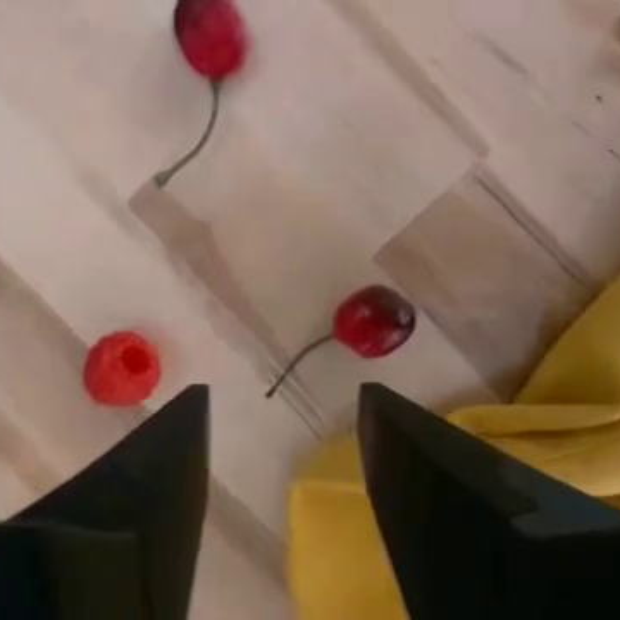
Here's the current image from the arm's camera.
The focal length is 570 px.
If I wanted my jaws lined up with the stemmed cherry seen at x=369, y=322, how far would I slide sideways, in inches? Approximately 1.0 inches to the right.
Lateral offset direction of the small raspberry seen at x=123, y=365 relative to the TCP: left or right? I'm going with left.
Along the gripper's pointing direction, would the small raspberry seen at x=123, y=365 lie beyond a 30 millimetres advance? yep
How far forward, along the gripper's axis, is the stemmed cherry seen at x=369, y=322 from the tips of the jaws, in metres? Around 0.046 metres to go.
